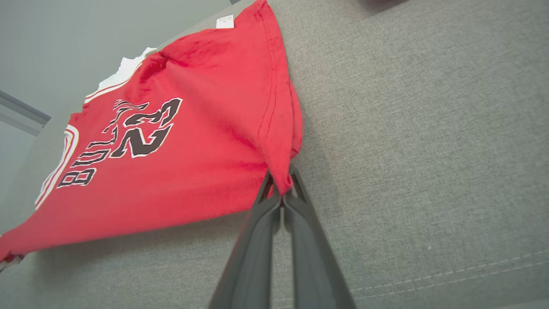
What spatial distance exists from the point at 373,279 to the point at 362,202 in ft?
0.172

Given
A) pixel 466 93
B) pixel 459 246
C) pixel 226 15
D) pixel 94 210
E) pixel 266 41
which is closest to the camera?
pixel 459 246

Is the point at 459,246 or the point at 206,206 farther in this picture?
the point at 206,206

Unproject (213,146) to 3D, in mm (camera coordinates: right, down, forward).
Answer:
(-56, -7, 195)

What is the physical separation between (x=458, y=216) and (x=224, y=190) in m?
0.165

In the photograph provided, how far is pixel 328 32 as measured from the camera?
0.230 meters

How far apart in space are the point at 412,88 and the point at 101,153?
13.43 inches

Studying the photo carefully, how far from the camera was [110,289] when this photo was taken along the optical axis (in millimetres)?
220

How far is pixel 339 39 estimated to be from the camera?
8.64 inches

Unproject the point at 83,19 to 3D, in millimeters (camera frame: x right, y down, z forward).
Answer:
(-595, -418, 624)

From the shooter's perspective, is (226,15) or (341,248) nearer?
(341,248)

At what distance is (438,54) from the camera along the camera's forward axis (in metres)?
0.173

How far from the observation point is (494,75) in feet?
0.498

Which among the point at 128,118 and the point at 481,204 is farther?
the point at 128,118

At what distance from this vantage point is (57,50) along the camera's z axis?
2.273ft

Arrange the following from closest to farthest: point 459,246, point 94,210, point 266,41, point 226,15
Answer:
1. point 459,246
2. point 94,210
3. point 266,41
4. point 226,15

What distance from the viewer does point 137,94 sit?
305 millimetres

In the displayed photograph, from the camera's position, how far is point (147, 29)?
67.7cm

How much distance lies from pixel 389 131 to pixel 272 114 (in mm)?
93

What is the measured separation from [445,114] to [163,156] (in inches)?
9.70

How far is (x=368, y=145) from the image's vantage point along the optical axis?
16.7 centimetres

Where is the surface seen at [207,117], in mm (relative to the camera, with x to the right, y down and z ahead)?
(-68, -36, 214)

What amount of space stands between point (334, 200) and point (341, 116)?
0.235 feet
